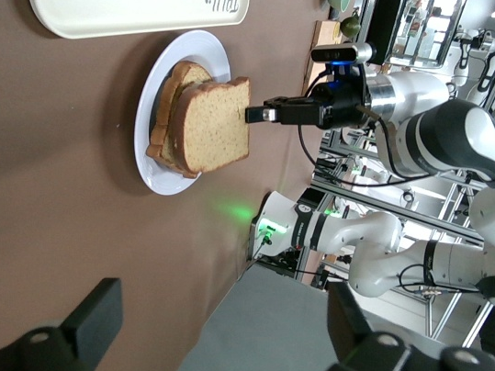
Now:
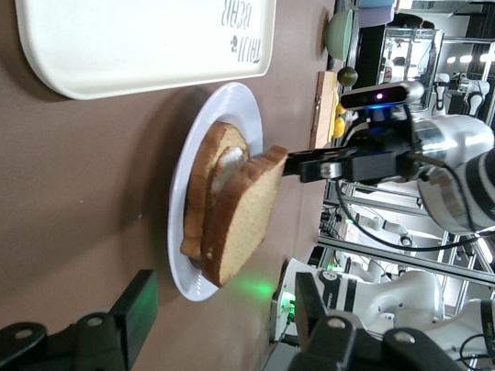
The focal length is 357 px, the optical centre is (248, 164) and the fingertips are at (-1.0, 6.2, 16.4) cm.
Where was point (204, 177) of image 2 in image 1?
[169, 102]
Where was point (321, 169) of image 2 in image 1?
[263, 113]
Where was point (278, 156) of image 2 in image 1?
[239, 82]
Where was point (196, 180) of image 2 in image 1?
[163, 104]
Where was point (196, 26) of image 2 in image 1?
out of view
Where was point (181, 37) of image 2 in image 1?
out of view
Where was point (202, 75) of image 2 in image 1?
[174, 23]
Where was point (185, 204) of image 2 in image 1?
[151, 119]
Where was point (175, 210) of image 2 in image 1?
[141, 121]
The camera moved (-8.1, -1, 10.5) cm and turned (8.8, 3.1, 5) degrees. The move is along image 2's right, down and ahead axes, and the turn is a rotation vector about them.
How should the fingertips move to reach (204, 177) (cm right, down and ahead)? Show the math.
In image 1: (169, 102)
Lens distortion: small
Without the rotation = (169, 102) rotated by (-8.8, -3.1, -5) degrees = (147, 165)
Shift in x = 147 - 204 = -57 px
Pixels from centre = 147 - 248 = -101 px
Depth = (focal length * move right - pixels from centre * move ahead) / shift = (357 * (-8.1) - (-101) * 10.5) / (-57) = (-2891.7 - (-1060.5)) / (-57) = -1831.2 / (-57) = 32.1 cm
Right of the camera = (x - centre x) * depth / focal length = (204 - 248) * 32.1 / 357 = -4.0 cm
Down from the camera = (y - centre y) * depth / focal length = (177 - 164) * 32.1 / 357 = 1.2 cm
From the fingertips = (right, down, depth) - fingertips = (-4.0, 1.2, 32.1) - (-1.0, 6.2, 16.4) = (-3.0, -5.0, 15.7) cm
Is that point where the fingertips would close? no
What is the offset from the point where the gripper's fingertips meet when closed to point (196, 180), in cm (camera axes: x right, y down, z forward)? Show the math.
In image 1: (163, 104)
Lens distortion: small
Without the rotation = (163, 104) rotated by (-8.8, -3.1, -5) degrees = (141, 167)
Shift in x = 141 - 196 = -55 px
Pixels from centre = 141 - 248 = -107 px
Depth = (focal length * move right - pixels from centre * move ahead) / shift = (357 * (-8.1) - (-107) * 10.5) / (-55) = (-2891.7 - (-1123.5)) / (-55) = -1768.2 / (-55) = 32.1 cm
Right of the camera = (x - centre x) * depth / focal length = (196 - 248) * 32.1 / 357 = -4.7 cm
Down from the camera = (y - centre y) * depth / focal length = (180 - 164) * 32.1 / 357 = 1.4 cm
From the fingertips = (right, down, depth) - fingertips = (-4.7, 1.4, 32.1) - (-1.0, 6.2, 16.4) = (-3.7, -4.8, 15.7) cm
Is that point where the fingertips would close? no
